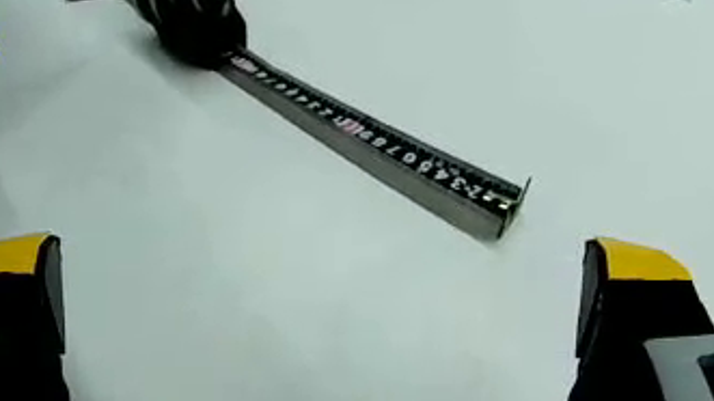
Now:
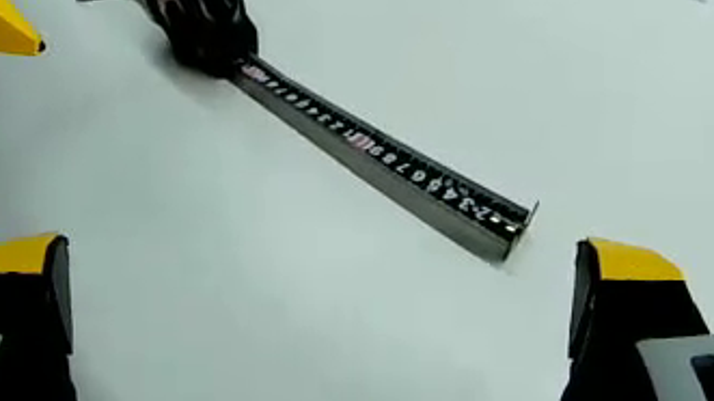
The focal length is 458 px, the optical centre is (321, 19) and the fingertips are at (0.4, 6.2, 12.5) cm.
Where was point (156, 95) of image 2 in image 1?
[143, 88]
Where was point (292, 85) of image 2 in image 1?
[280, 75]
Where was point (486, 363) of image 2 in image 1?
[482, 343]
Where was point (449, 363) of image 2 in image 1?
[445, 343]
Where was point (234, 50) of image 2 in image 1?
[223, 43]
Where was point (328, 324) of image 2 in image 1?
[319, 306]
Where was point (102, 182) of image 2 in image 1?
[90, 173]
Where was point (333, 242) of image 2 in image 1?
[323, 224]
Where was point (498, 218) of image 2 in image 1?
[490, 196]
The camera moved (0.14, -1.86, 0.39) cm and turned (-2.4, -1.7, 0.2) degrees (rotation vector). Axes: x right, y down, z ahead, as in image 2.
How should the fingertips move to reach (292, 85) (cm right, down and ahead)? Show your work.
Same point in image 1: (280, 75)
Lens distortion: small
Without the rotation = (280, 75) rotated by (2.4, 1.7, -0.2) degrees = (294, 56)
Parallax in y = 56 - 85 = -29 px
Pixels from centre = 56 - 19 = 37 px
Depth = (focal length * move down - pixels from centre * move ahead) / parallax = (458 * (-1.86) - 37 * 0.39) / (-29) = (-851.88 - 14.43) / (-29) = -866.31 / (-29) = 29.9 cm
Right of the camera = (x - centre x) * depth / focal length = (292 - 321) * 29.9 / 458 = -1.9 cm
Down from the camera = (y - centre y) * depth / focal length = (85 - 19) * 29.9 / 458 = 4.3 cm
Offset = (right, down, depth) - fingertips = (-1.9, 4.3, 29.9) - (0.4, 6.2, 12.5) = (-2.3, -1.9, 17.4) cm
Between the fingers? no
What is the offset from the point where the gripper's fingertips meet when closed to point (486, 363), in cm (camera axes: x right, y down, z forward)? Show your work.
Same point in image 1: (482, 343)
Lens distortion: too large to triangulate
Estimated depth: about 14.1 cm
Right of the camera: about 6.8 cm
Down from the camera: about 14.2 cm
Offset = (right, down, depth) - fingertips = (6.8, 14.2, 14.1) - (0.4, 6.2, 12.5) = (6.4, 8.0, 1.6) cm
Between the fingers? no
